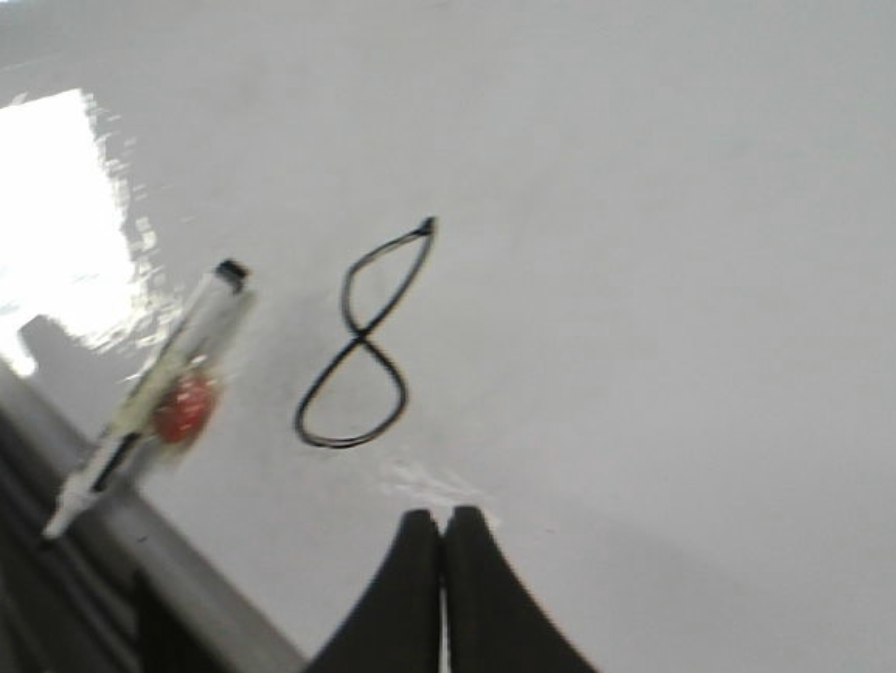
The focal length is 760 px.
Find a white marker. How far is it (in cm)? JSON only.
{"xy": [211, 306], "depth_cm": 32.5}
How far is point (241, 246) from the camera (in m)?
0.36
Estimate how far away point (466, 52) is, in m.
0.32
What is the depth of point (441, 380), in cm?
27.0
